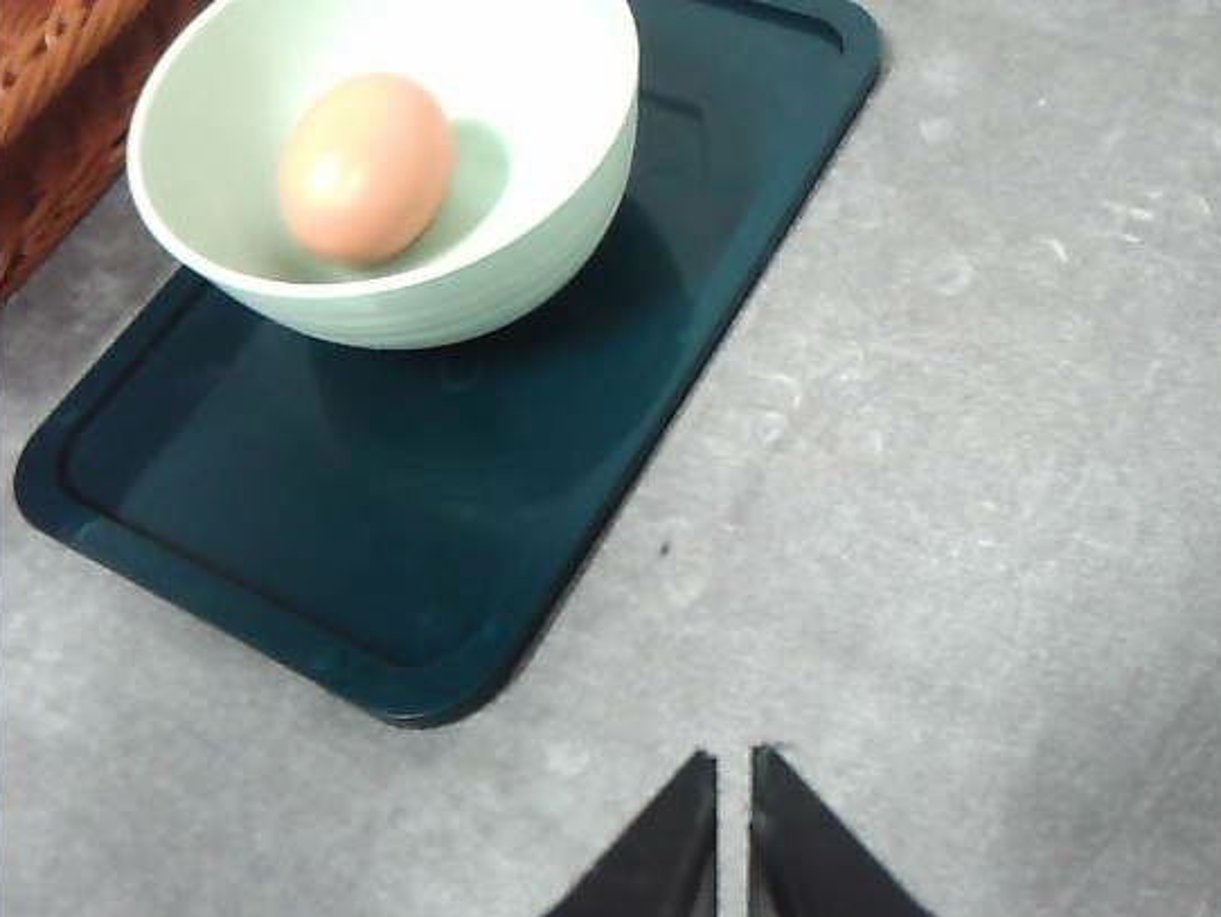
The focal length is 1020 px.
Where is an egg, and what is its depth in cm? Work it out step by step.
Pixel: (368, 156)
Edge pixels: (296, 238), (435, 99)
Size in the image = √((435 − 296)² + (238 − 99)²) = 197 px
Actual size ≈ 5.5 cm
Depth = focal length × actual size / size in the image = 1020 × 5.5 / 197 = 28.5 cm
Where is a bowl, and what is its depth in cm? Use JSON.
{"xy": [535, 79], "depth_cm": 30.1}
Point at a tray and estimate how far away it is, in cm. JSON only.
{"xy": [384, 519], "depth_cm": 27.6}
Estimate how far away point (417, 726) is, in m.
0.252
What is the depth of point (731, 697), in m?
0.252
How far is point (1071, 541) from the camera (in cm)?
26.1
